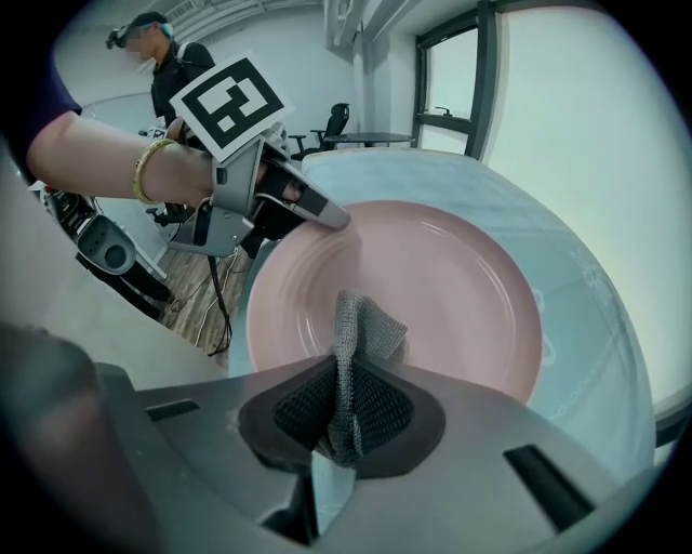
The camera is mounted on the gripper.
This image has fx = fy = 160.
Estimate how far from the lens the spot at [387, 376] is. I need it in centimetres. About 7.1 centimetres.
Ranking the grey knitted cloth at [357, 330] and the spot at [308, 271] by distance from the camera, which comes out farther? The spot at [308, 271].
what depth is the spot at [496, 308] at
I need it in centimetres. About 12.5 centimetres.
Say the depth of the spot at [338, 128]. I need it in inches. About 62.4 inches.
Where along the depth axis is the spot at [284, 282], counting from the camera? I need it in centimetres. About 14.5 centimetres.
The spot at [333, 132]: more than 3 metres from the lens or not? Nope.
